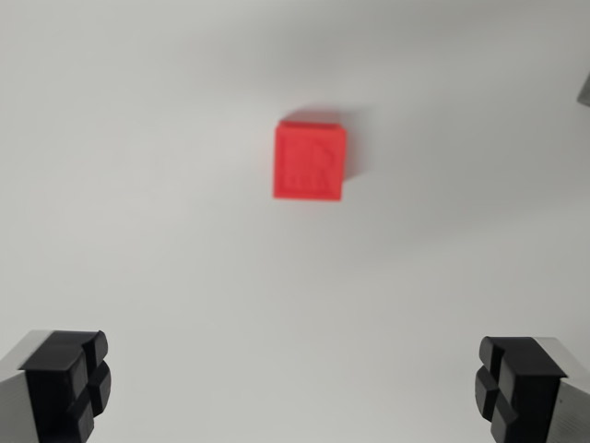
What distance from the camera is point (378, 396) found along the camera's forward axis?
1.560 ft

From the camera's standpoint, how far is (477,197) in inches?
16.27

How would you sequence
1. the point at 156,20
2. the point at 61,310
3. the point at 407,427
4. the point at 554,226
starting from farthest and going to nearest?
1. the point at 407,427
2. the point at 61,310
3. the point at 554,226
4. the point at 156,20

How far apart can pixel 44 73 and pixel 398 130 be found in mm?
299

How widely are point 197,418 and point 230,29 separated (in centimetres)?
37.8

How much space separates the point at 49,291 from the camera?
0.448 m

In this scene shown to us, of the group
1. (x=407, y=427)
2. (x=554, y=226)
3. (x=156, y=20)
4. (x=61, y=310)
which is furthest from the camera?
(x=407, y=427)

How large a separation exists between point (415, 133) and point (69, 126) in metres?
0.295

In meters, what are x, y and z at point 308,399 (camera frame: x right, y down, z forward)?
(0.007, 0.180, 0.478)

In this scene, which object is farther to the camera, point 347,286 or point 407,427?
point 407,427

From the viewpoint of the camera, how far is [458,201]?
0.415m

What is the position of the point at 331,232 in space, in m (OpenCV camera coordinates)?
(0.027, 0.008, 0.425)

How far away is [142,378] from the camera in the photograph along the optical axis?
474 millimetres

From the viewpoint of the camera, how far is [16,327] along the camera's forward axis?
18.12 inches

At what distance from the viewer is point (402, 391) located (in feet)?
1.554

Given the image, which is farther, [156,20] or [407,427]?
[407,427]

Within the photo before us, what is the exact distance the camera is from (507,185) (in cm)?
40.9

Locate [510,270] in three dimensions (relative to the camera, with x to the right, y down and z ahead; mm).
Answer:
(193, 44, 433)

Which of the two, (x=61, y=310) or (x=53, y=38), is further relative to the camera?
(x=61, y=310)

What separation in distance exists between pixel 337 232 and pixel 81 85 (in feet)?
0.824

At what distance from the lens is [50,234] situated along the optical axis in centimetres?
43.2

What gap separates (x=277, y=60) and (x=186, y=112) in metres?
0.088

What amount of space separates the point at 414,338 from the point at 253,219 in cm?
19.4
